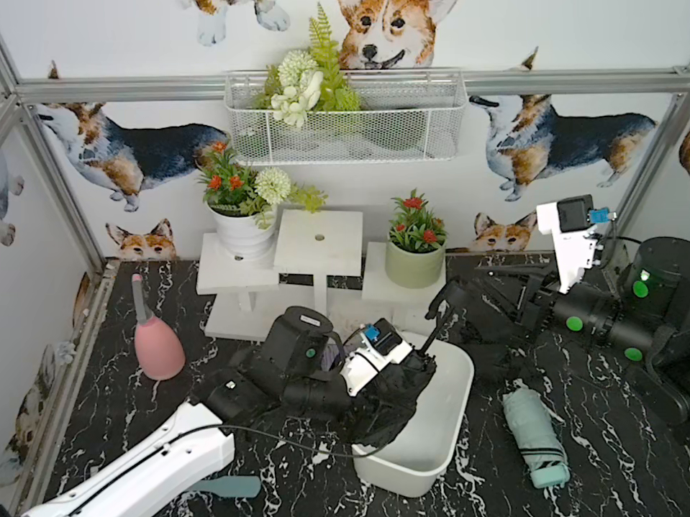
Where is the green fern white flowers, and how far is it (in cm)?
(301, 84), 80.7 cm
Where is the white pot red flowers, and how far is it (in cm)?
(241, 208), 90.3 cm
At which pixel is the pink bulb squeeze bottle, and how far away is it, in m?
(160, 354), 0.998 m
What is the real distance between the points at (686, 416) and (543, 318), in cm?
14.4
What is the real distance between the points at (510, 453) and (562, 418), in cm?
13.0
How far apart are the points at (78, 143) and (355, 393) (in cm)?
77.8
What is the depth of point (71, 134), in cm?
102.0
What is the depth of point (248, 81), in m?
0.931
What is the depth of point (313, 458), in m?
0.934
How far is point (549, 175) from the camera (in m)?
1.130
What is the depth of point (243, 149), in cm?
90.6
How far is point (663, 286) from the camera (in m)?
0.454
